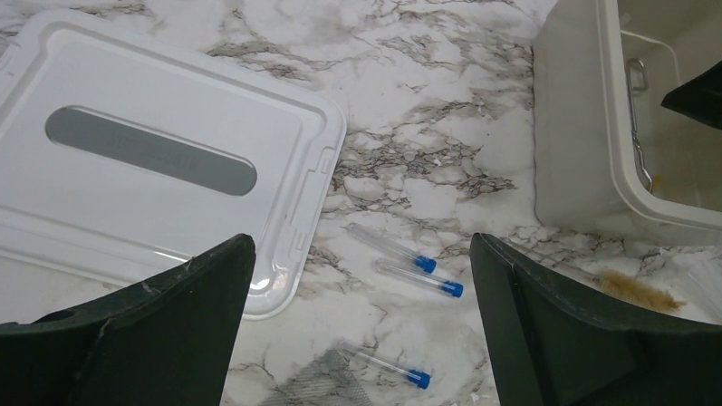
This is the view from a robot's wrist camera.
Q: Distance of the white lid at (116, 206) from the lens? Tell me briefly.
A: Estimated at 310 millimetres.
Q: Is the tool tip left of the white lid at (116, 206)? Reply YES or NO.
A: NO
